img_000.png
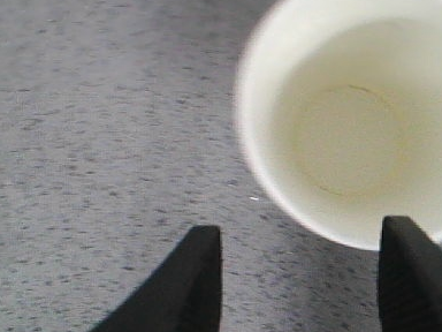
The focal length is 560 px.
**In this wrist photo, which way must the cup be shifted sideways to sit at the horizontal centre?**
left

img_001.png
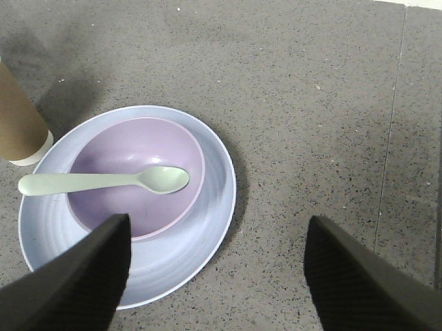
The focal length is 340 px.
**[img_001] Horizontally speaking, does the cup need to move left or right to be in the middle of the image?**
right

